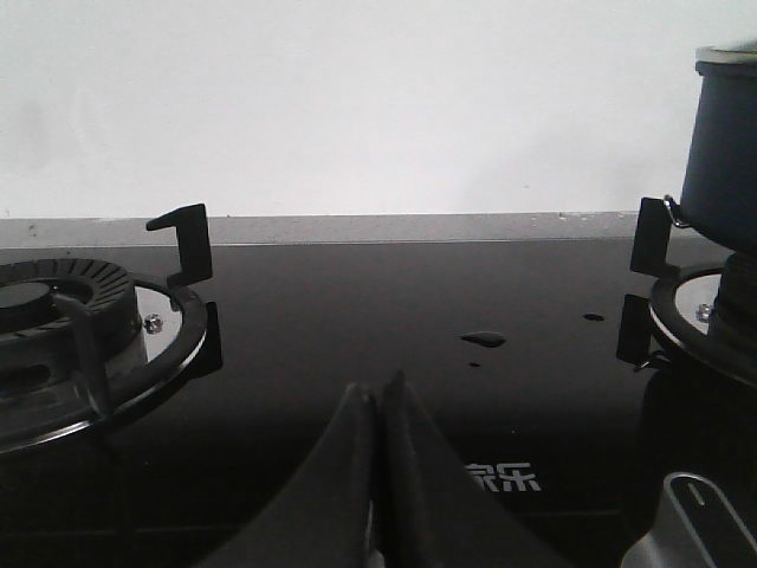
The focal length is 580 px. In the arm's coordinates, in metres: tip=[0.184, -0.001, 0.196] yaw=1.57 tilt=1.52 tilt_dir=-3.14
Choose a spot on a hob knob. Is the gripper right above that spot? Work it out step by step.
Hob knob: at (692, 534)
Going straight down, the gripper lands: below the image
Offset right in the image: about 0.093 m
Offset up in the image: about 0.029 m
Image right, in the arm's axes = (cos(yaw), sin(yaw)) = (cos(1.57), sin(1.57)) = (0.001, 1.000)
Image up, in the arm's axes = (-sin(yaw), cos(yaw)) = (-1.000, 0.001)
Move = offset right * image right + offset up * image up = 0.093 * (0.001, 1.000) + 0.029 * (-1.000, 0.001) = (-0.029, 0.093) m
Goal = tip + move = (0.184, -0.001) + (-0.029, 0.093) = (0.155, 0.092) m
Length of the move = sqrt((-0.029)^2 + 0.093^2) = 0.097 m
Lined up (within 0.02 m)? 0.097 >= 0.02, so no
